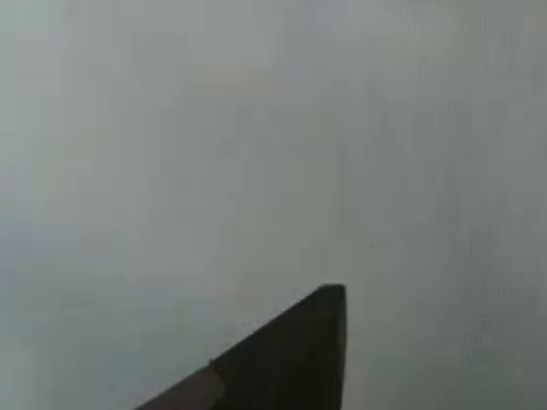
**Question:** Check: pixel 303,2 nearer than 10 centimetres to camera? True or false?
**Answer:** False

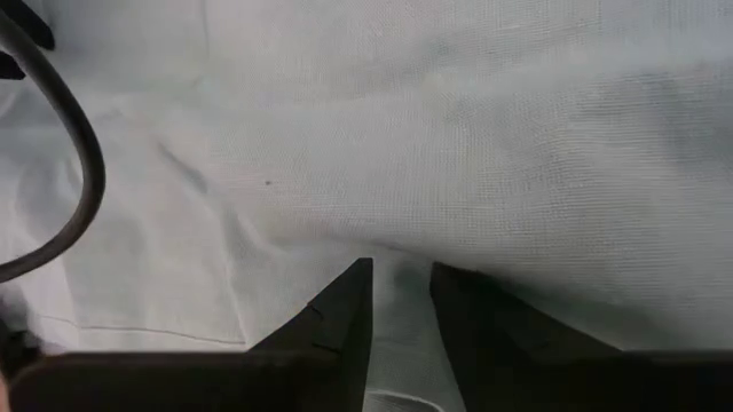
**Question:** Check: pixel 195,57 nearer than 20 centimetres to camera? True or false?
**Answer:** True

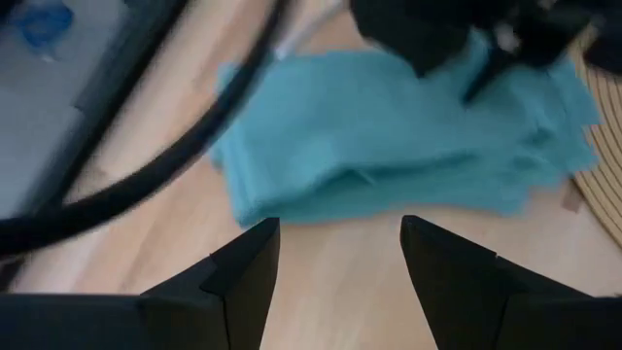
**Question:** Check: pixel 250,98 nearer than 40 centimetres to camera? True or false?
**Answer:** True

